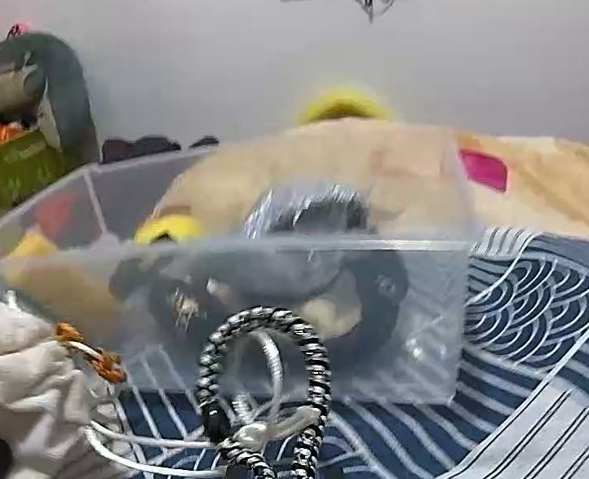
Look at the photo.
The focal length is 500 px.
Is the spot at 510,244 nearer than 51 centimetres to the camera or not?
yes
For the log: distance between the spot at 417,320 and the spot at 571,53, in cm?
143.5 centimetres
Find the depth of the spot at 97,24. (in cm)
The camera is 156.7 centimetres from the spot at 97,24.
